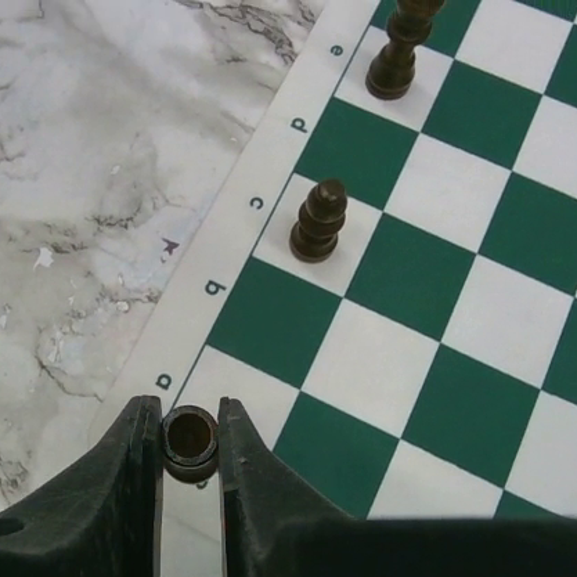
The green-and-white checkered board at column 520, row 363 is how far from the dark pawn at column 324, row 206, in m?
Somewhere around 0.091 meters.
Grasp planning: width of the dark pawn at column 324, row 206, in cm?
Just about 1.4 centimeters.
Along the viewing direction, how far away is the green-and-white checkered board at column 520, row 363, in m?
It's roughly 0.208 meters from the lens.
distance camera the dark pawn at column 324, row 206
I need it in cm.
Roughly 18.4 centimeters from the viewpoint.
